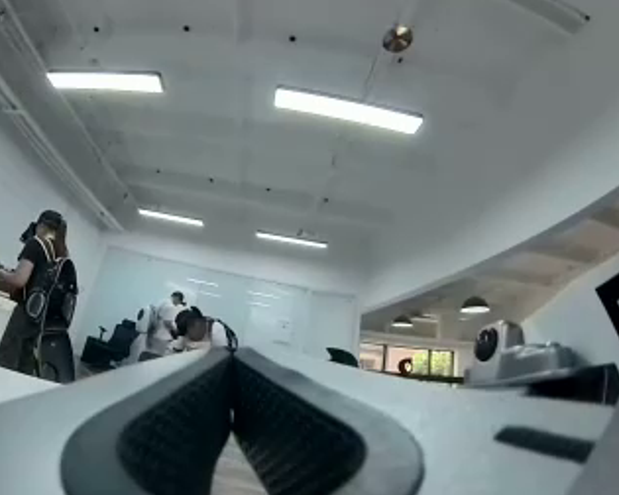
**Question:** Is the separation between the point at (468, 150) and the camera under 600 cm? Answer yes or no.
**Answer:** yes

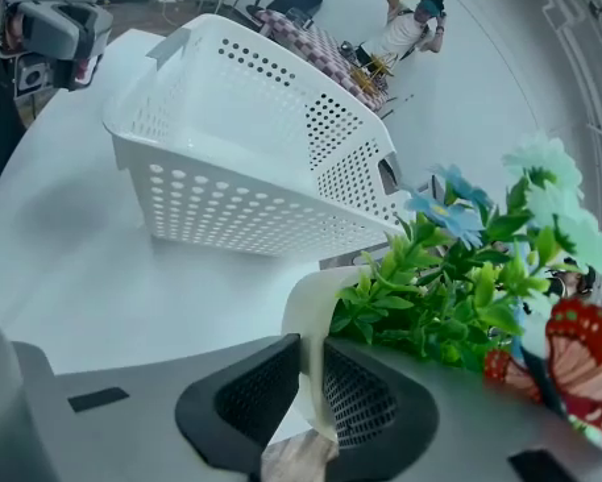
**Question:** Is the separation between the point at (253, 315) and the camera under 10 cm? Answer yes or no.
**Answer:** no

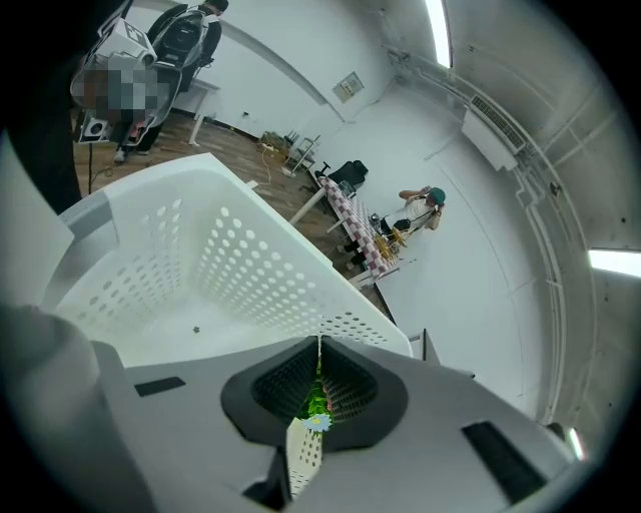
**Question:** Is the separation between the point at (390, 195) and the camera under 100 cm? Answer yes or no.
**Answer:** no

